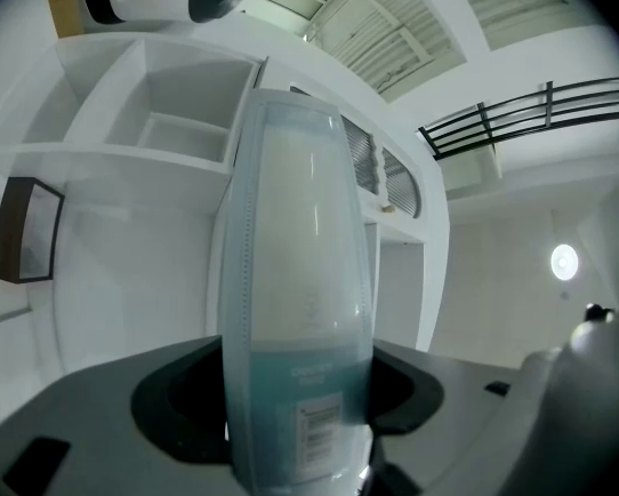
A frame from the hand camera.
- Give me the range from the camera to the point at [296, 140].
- In this image, the depth of the point at [296, 140] is roughly 10.5 cm.
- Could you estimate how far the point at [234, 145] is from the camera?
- From the lens, the point at [234, 145] is about 20.6 cm away.
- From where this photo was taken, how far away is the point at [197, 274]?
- The point at [197, 274] appears at a camera distance of 35.5 cm.
